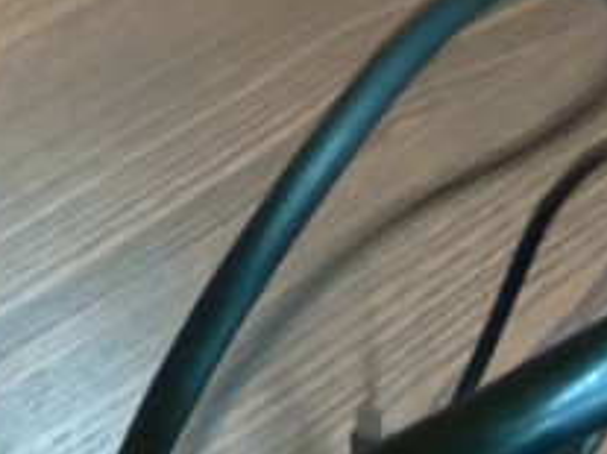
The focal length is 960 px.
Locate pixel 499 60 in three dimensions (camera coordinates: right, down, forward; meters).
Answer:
(0.073, -0.064, 0.393)

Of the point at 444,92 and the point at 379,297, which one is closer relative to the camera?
the point at 379,297

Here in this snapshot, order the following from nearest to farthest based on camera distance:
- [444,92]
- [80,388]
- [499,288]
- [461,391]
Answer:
[80,388]
[461,391]
[499,288]
[444,92]

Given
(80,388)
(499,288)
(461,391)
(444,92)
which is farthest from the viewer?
(444,92)

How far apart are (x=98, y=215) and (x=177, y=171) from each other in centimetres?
3.3

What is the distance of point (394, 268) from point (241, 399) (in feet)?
0.242

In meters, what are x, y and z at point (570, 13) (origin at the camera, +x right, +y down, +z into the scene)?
(0.103, -0.085, 0.414)

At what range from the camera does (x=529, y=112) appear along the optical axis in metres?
0.386

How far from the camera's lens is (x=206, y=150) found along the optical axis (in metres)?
0.336

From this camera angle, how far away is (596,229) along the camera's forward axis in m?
0.373

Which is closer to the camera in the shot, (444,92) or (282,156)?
(282,156)

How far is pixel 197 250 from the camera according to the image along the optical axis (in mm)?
319

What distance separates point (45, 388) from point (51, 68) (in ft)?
0.379

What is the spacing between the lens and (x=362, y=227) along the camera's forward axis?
34.3 cm

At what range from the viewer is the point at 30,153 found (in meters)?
0.313

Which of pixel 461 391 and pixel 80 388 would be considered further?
pixel 461 391

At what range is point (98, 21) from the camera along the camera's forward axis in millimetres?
343

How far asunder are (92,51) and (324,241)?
0.349 ft

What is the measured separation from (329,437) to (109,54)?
0.153 m

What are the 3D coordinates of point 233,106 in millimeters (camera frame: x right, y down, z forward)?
(-26, -43, 346)

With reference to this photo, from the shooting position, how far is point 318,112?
1.170ft

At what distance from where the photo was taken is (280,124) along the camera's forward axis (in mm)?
349

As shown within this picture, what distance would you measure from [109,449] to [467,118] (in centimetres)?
18.5
